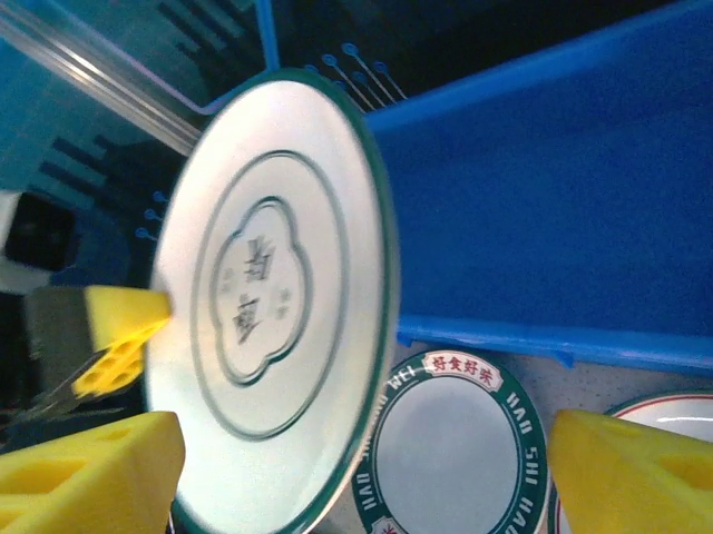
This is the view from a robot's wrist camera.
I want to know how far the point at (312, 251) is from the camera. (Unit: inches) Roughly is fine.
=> 6 inches
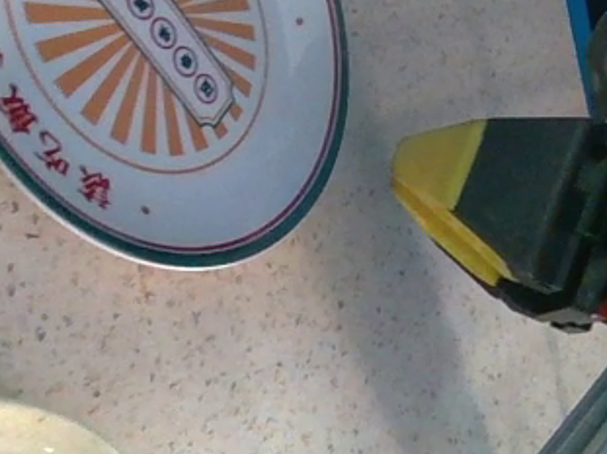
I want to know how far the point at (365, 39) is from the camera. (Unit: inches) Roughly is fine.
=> 15 inches
